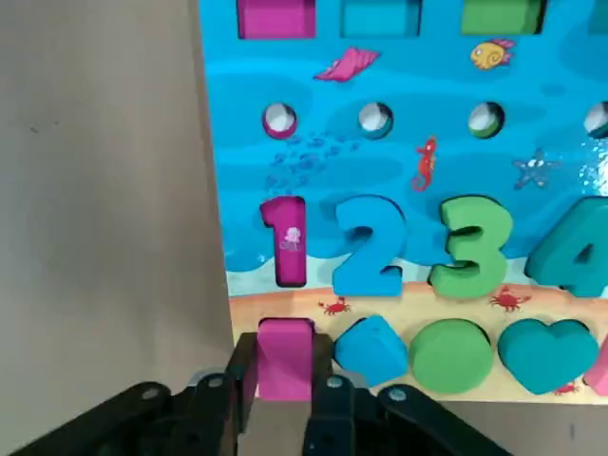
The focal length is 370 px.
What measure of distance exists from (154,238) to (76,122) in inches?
2.01

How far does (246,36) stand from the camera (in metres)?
0.12

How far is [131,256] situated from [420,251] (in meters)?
0.12

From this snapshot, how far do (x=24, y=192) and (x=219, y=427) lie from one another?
124 mm

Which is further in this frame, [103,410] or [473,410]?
[473,410]

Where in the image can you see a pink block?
(283, 357)

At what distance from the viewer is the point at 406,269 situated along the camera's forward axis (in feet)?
0.47

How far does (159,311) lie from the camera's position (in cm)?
16.2

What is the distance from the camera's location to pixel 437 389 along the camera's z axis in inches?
6.17

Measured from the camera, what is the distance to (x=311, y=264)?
145mm

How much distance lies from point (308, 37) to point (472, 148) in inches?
2.63

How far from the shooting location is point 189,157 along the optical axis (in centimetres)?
13.7

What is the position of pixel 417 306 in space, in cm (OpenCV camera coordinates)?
(4.6, 3.0, 15.0)

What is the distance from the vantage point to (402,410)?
0.10 m

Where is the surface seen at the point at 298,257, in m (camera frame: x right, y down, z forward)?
(-0.003, 0.010, 0.144)

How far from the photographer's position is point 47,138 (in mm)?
136

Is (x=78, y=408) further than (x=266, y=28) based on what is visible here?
Yes
